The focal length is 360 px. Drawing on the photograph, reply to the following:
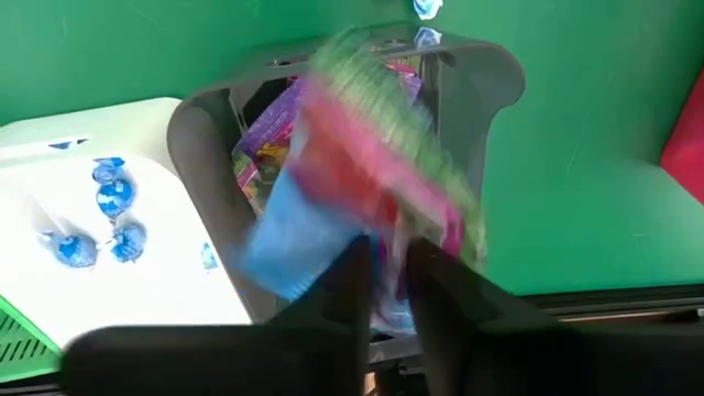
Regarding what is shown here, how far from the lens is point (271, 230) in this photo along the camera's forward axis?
0.399 feet

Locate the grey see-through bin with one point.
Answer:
(490,66)

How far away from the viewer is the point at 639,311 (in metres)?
0.372

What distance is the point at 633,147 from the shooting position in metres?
0.262

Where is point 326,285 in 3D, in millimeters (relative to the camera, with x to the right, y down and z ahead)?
(-5, 17, 72)

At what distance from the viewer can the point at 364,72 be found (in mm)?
116

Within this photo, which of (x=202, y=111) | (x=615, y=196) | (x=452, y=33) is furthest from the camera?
(x=615, y=196)

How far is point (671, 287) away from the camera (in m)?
0.373

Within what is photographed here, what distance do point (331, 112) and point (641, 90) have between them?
0.239 meters

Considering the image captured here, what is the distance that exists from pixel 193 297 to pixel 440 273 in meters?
0.263

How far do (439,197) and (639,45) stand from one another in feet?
0.678

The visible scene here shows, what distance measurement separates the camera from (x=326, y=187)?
115mm

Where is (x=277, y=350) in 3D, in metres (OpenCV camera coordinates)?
(-0.007, 0.015, 0.034)

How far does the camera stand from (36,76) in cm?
18.5

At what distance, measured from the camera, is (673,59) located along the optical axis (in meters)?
0.225

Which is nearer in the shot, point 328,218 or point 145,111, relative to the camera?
point 328,218

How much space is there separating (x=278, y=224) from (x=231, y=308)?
0.212 metres
